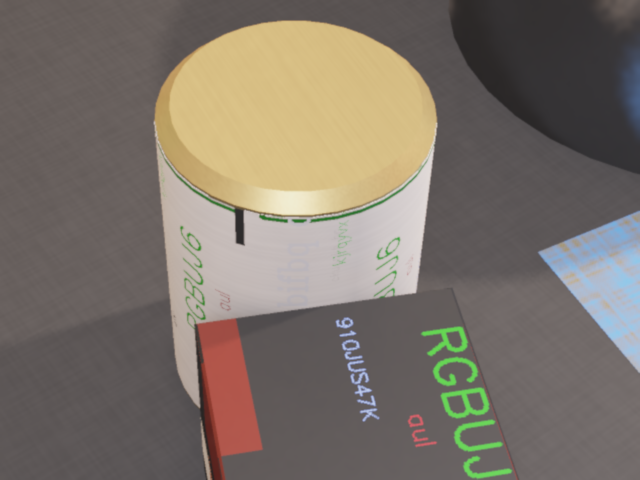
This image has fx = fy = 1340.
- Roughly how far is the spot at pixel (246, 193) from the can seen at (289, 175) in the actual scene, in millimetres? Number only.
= 12
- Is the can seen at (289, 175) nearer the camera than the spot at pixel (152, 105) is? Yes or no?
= yes
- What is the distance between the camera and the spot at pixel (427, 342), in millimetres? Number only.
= 347
